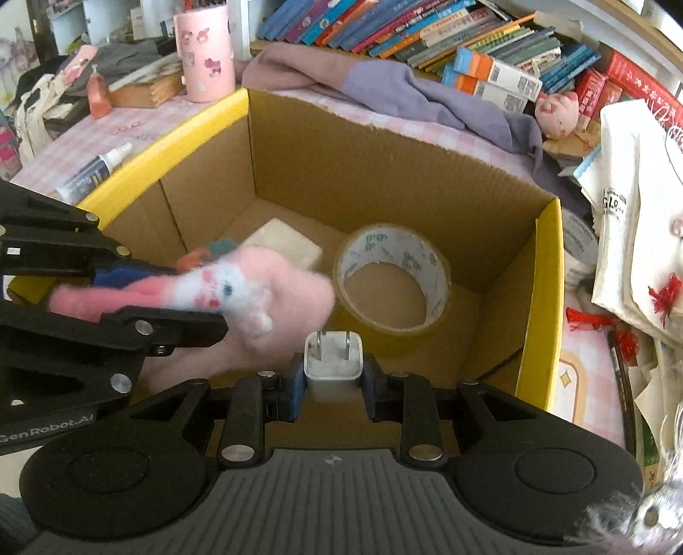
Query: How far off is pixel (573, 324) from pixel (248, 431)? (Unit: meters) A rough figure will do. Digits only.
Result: 0.31
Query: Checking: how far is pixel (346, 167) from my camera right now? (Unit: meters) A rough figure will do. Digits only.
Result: 0.22
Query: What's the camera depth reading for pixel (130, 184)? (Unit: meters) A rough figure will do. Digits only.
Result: 0.15
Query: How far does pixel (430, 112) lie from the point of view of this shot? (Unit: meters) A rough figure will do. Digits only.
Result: 0.41
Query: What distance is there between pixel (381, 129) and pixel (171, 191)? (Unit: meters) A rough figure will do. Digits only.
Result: 0.14
